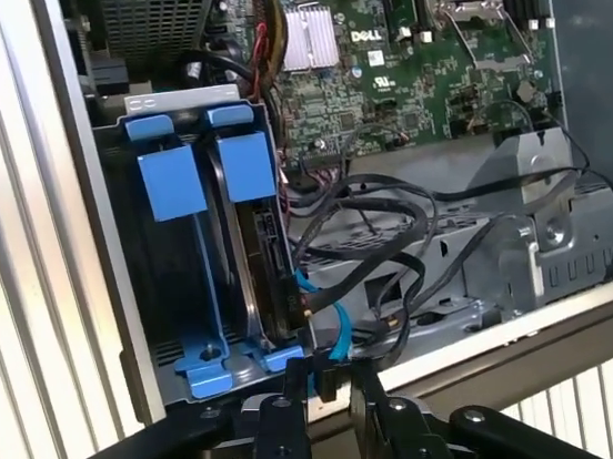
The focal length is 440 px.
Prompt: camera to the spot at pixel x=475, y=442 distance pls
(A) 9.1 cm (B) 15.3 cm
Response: A

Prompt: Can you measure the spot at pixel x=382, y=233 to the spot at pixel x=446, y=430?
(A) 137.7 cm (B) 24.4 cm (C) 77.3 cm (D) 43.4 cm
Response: B

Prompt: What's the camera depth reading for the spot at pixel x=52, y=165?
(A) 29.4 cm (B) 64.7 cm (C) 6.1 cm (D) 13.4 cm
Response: A

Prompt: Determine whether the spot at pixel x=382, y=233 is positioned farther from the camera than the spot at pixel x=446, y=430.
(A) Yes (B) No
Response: A

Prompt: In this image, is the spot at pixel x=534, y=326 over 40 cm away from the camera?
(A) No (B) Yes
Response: A

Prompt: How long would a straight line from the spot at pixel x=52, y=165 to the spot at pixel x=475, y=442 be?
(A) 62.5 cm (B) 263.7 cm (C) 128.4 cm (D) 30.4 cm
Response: D

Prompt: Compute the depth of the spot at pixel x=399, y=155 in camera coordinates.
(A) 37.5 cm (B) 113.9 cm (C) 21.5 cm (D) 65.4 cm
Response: A

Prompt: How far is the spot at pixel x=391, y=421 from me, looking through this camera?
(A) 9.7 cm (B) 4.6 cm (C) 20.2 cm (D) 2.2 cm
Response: A

